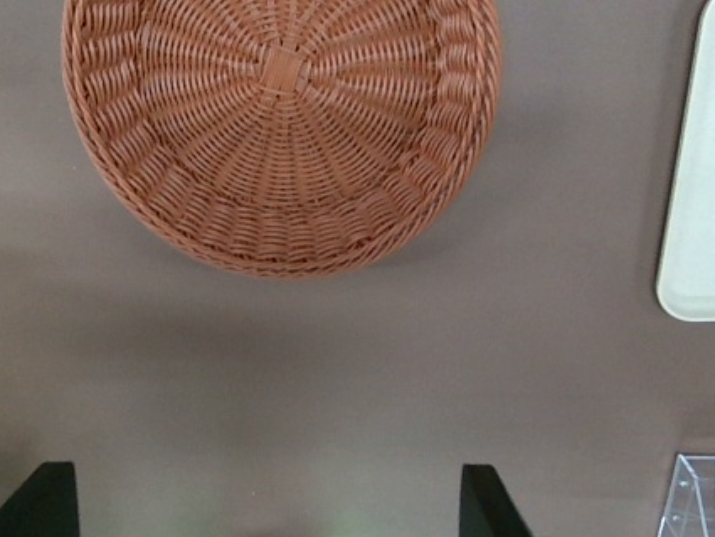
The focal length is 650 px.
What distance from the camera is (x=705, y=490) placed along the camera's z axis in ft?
2.068

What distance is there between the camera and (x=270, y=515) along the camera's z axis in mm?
663

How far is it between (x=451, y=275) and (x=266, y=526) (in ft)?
1.097

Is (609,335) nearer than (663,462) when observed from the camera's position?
Yes

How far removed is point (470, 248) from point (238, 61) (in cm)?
23.3

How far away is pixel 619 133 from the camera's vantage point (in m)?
0.496

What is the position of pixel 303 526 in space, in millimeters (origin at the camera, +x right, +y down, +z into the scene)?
(-56, 264, 667)

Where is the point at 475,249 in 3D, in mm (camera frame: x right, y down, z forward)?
(95, -15, 537)

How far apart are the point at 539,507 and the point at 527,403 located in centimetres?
12.6

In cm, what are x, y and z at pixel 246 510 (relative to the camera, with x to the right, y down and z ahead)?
(-11.4, 24.7, 66.1)

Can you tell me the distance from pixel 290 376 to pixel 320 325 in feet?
0.198

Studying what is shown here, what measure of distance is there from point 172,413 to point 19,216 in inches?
8.91

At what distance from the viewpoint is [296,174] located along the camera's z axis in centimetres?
49.9

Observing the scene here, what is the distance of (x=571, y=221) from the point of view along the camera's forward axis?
1.725 feet

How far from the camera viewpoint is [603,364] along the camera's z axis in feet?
1.903

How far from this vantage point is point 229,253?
1.597 feet

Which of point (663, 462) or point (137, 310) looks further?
point (663, 462)

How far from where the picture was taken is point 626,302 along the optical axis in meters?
0.554

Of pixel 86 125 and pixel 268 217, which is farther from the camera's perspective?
pixel 268 217

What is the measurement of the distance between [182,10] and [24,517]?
41.0cm

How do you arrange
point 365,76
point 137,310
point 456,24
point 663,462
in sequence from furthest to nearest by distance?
point 663,462
point 137,310
point 365,76
point 456,24

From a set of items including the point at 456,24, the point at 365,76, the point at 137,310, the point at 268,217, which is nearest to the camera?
the point at 456,24

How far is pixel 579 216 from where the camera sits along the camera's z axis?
524 mm
